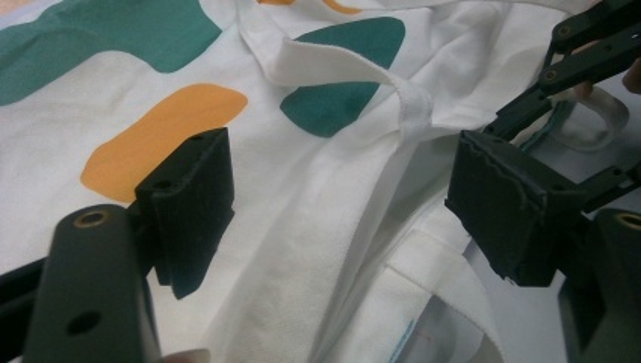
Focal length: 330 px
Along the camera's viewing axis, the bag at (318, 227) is 5 inches out.
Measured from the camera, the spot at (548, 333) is 7 inches away.
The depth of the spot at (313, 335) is 4 inches.
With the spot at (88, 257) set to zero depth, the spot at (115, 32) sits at 6 inches.
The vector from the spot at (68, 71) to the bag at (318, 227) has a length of 7 inches.
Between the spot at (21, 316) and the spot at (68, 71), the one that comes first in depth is the spot at (21, 316).
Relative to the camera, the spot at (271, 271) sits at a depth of 5 inches.
